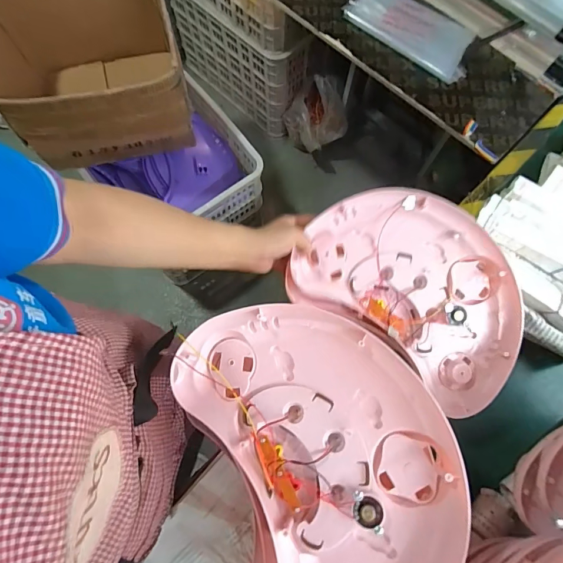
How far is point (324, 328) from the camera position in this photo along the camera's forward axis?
1.356 feet

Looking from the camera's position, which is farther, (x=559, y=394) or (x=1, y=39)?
(x=1, y=39)

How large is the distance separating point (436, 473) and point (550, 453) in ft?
0.65

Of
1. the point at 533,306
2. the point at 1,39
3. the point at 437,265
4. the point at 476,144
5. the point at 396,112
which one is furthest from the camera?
the point at 396,112

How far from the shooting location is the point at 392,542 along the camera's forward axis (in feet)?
1.19

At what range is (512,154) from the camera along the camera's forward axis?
72.9cm

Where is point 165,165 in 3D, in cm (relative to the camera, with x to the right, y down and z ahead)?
(-34.8, -34.7, 113.3)

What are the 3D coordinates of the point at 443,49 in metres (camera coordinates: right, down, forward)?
(0.340, -0.488, 0.796)

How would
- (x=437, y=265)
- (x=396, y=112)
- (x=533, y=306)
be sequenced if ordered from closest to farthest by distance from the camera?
(x=437, y=265) < (x=533, y=306) < (x=396, y=112)

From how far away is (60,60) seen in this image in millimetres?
1111

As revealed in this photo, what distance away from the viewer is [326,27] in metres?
0.81

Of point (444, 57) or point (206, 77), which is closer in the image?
point (444, 57)

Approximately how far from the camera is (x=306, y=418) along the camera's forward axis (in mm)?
400

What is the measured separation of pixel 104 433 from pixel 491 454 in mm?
549

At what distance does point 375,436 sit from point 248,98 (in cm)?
141.7

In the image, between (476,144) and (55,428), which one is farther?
(476,144)

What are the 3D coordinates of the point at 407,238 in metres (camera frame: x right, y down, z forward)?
(0.179, -0.062, 0.538)

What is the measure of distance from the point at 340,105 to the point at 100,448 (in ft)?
4.61

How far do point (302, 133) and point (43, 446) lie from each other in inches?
54.79

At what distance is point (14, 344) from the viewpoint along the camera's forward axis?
0.624 feet

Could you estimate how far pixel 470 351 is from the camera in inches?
21.46

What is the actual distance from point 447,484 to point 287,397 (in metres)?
0.17

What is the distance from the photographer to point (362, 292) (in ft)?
1.75
